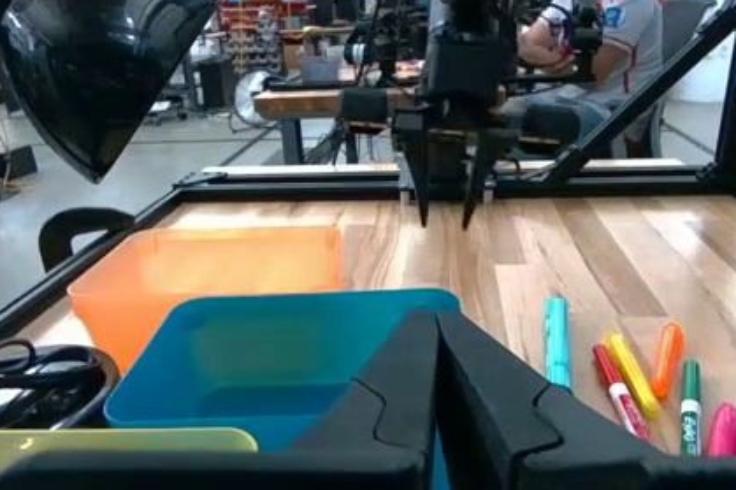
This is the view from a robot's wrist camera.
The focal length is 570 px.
| sensor-to-blue bin located at (248, 364) distance | 40 cm |
| side shift to align with the teal marker located at (692, 381) | 19 cm right |
| sideways offset of the blue bin located at (248, 364) from fingertips | 11 cm left |
| the teal marker located at (692, 381) ahead of fingertips along the tool axis | 22 cm |
| Wrist image vertical direction from the gripper's centerline for the teal marker located at (692, 381) | Down |
| tool-frame up/down offset to the blue bin located at (248, 364) | 16 cm down |
